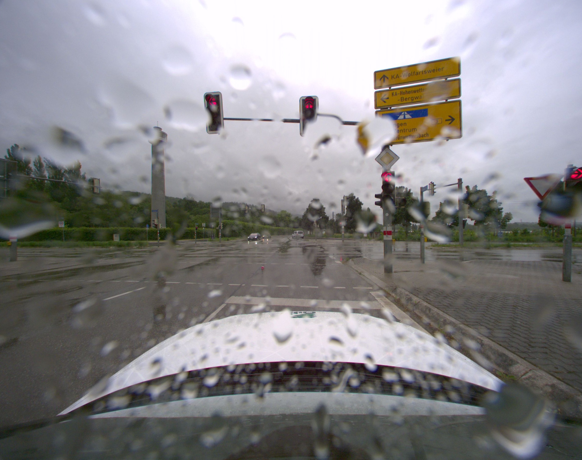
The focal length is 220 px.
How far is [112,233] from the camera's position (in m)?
41.7

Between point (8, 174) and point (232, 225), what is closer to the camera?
point (8, 174)

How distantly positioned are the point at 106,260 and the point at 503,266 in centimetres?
2012

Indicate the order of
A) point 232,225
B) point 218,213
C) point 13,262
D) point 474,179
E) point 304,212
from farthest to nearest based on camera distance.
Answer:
point 304,212 > point 232,225 > point 218,213 > point 13,262 > point 474,179

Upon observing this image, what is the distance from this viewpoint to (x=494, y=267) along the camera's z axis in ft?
28.0

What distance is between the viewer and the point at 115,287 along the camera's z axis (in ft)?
20.1

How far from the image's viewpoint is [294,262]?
10394 millimetres

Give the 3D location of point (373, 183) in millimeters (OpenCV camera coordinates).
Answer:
(2829, -1602, 7808)

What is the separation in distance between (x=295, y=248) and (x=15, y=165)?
1898 cm

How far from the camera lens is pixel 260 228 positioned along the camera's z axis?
72984 mm

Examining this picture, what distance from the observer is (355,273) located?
24.4 ft

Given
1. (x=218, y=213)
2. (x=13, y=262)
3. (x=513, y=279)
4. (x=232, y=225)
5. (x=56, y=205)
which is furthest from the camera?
(x=56, y=205)

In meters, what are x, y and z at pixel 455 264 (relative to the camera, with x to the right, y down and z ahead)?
(6.74, 1.50, 9.18)

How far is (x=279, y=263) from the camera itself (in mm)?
10034

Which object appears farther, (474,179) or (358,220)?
(358,220)

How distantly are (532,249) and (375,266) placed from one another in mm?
15208

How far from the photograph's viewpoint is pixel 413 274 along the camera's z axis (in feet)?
23.6

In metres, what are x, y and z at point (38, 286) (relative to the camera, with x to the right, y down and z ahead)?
(-7.69, 1.71, 6.54)

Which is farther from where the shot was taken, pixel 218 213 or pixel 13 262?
pixel 218 213

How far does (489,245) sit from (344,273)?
1583cm

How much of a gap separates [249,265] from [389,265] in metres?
5.94

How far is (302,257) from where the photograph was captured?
12377 mm

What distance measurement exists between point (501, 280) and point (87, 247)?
36727 mm
